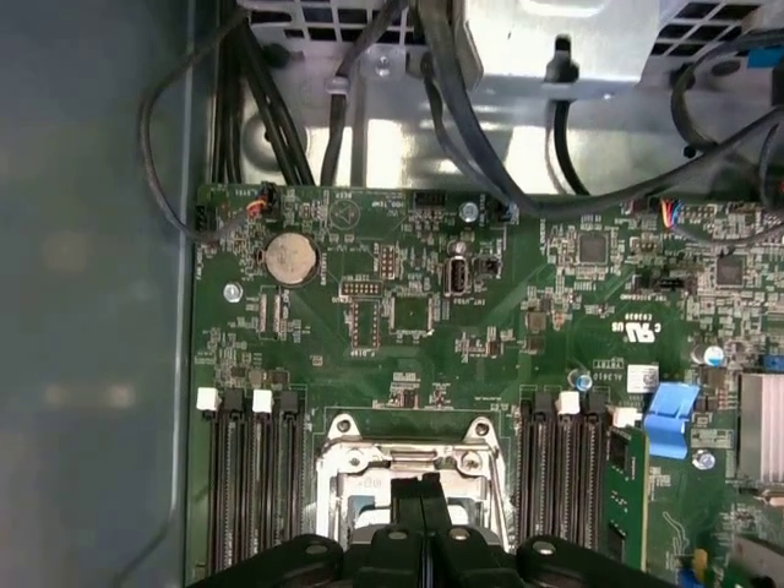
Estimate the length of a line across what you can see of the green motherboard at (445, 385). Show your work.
Actual span ≈ 22.4 cm
Endpoints: (191, 383), (738, 388)
Span in pixels = sqrt((738 - 191)^2 + (388 - 383)^2) = 547 px
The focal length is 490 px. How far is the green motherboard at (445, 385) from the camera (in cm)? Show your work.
Depth = focal length * actual span / span in pixels = 490 * 22.4 / 547 = 20.1 cm
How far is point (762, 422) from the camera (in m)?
0.187
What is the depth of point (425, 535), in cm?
11.2
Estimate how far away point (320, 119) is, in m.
0.214
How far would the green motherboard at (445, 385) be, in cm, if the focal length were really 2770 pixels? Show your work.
Depth = focal length * actual span / span in pixels = 2770 * 22.4 / 547 = 113.4 cm
